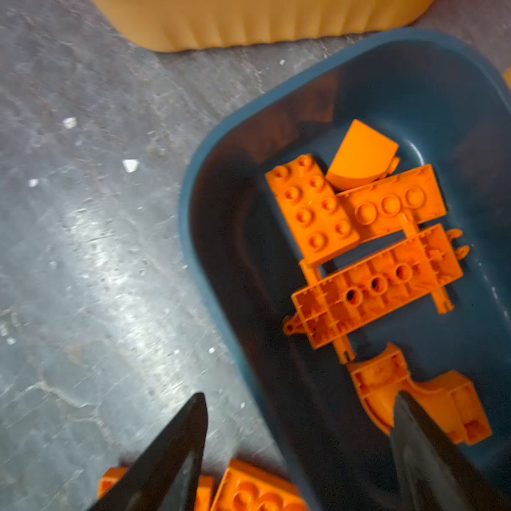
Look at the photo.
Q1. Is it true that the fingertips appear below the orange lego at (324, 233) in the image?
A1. Yes.

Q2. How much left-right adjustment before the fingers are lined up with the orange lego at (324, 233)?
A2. 15 millimetres right, more or less.

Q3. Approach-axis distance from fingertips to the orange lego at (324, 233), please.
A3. Approx. 86 millimetres.

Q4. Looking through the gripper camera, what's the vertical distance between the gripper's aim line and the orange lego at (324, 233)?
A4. The orange lego at (324, 233) is 24 millimetres up.

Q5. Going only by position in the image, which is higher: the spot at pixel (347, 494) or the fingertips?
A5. In the image, the fingertips appear higher than the spot at pixel (347, 494).

